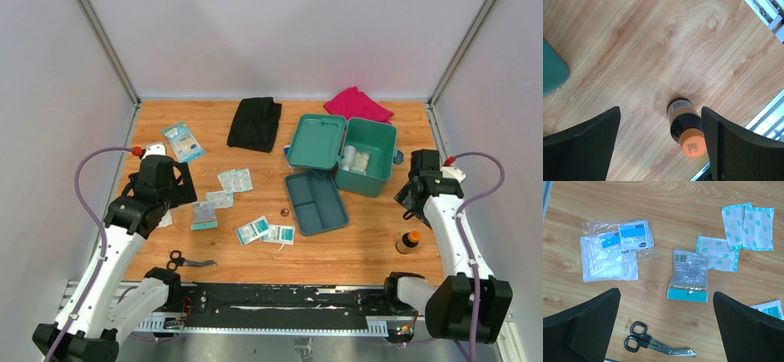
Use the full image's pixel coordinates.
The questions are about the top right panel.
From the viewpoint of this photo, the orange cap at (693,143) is 171 mm away.
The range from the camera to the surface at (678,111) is 218 mm.
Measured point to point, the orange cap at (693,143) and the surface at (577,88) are 187 mm apart.
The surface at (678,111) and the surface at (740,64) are 127 mm apart.
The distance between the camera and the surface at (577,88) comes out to 247 mm.
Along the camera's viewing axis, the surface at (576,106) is 255 mm out.
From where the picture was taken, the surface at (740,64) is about 251 mm away.
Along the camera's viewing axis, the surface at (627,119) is 266 mm out.
